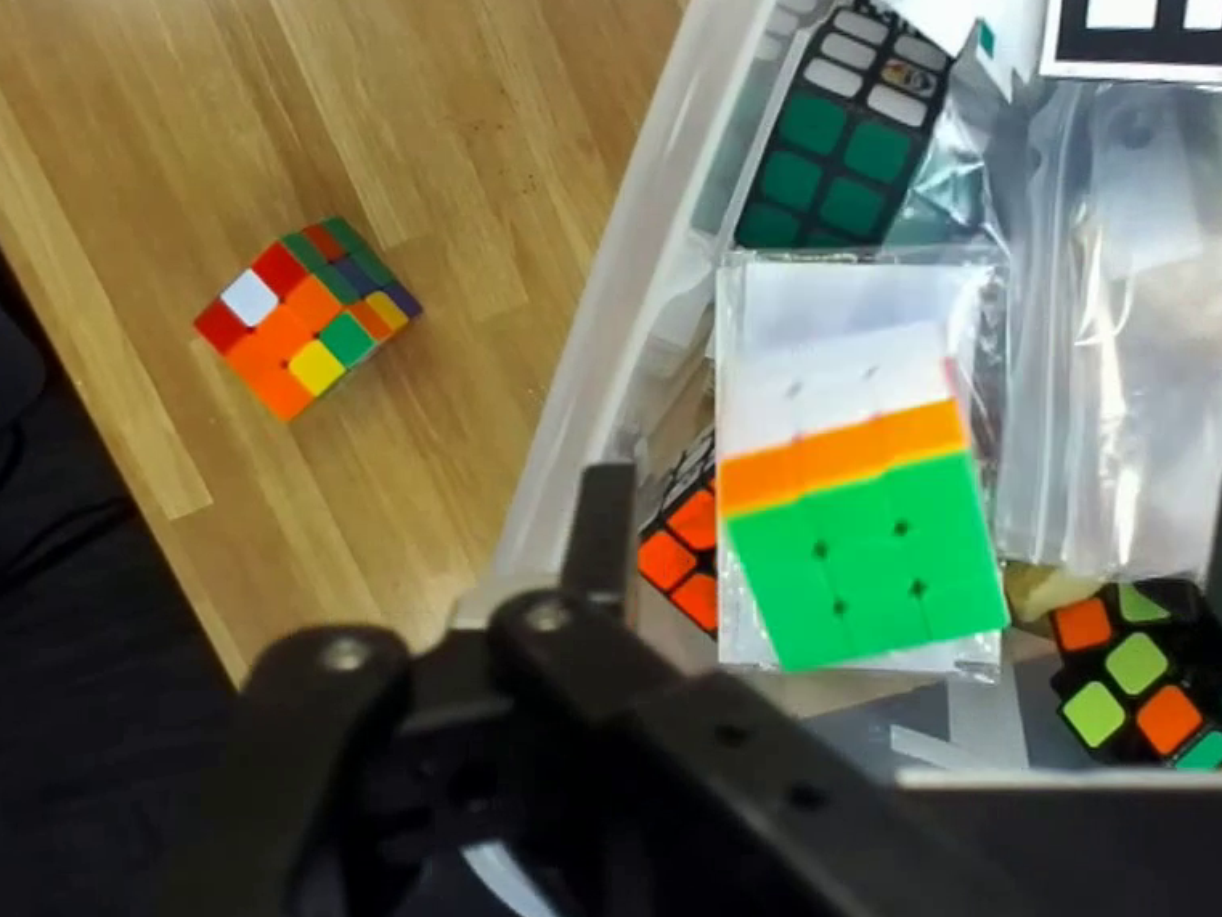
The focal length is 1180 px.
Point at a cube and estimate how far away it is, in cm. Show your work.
Pixel: (318, 307)
Edge pixels: (236, 372), (373, 256)
Apparent size = √((373 - 236)² + (372 - 256)²) = 180 px
Actual size ≈ 7.2 cm
Depth = focal length × actual size / apparent size = 1180 × 7.2 / 180 = 47.2 cm
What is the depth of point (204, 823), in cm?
8.9
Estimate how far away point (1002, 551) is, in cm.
30.7
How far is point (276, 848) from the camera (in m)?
0.086
